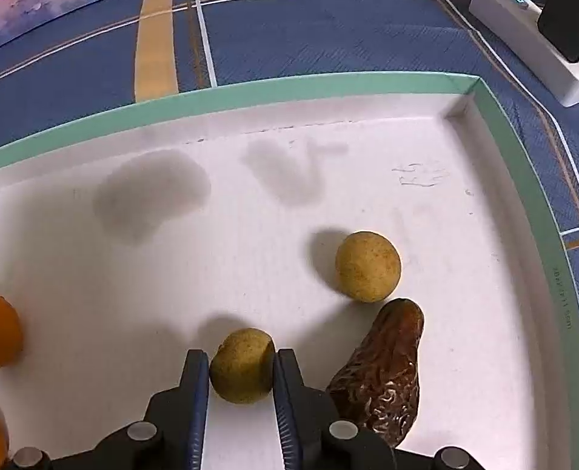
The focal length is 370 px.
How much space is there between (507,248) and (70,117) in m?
0.247

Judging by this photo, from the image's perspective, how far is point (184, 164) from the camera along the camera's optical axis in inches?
6.85

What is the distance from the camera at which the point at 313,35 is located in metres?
0.212

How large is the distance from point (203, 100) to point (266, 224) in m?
0.065

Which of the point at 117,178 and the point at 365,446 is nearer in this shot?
the point at 365,446

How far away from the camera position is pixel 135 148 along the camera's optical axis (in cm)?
17.6

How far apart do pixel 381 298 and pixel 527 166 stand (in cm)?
9.3

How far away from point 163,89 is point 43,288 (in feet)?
0.410

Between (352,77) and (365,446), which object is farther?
(352,77)

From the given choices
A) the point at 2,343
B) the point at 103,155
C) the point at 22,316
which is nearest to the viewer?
the point at 2,343

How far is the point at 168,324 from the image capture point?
14.2 centimetres

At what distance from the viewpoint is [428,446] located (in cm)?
12.1

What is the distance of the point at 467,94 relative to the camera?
0.172 m

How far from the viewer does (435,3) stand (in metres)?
0.241

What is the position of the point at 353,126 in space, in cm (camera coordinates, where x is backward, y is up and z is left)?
(-18.2, 5.5, -3.3)

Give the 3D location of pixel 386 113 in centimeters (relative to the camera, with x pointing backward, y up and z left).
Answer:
(-18.1, 6.3, -5.1)

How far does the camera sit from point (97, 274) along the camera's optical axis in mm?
152

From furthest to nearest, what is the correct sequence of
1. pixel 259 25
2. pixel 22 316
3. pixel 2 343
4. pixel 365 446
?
1. pixel 259 25
2. pixel 22 316
3. pixel 2 343
4. pixel 365 446

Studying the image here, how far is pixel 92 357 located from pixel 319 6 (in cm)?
25.9

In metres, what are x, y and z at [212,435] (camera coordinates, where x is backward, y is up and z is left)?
(-0.124, -0.076, 0.027)

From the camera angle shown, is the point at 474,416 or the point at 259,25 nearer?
the point at 474,416

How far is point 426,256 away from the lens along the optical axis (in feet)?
0.503
